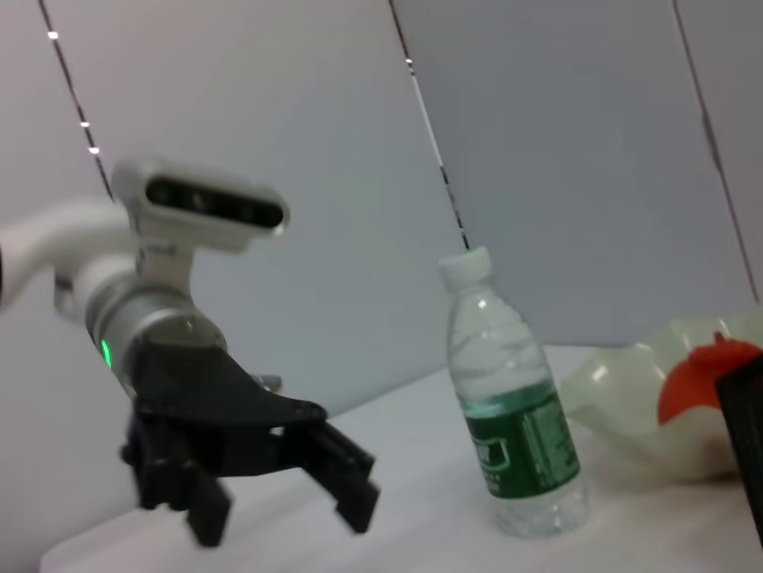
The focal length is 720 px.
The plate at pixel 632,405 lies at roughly 55.3 centimetres from the camera.
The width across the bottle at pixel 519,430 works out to 5.9 centimetres.
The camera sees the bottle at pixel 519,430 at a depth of 43.4 centimetres.
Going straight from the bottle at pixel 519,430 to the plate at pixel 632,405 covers 16.0 centimetres.
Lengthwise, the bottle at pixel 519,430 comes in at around 18.0 centimetres.
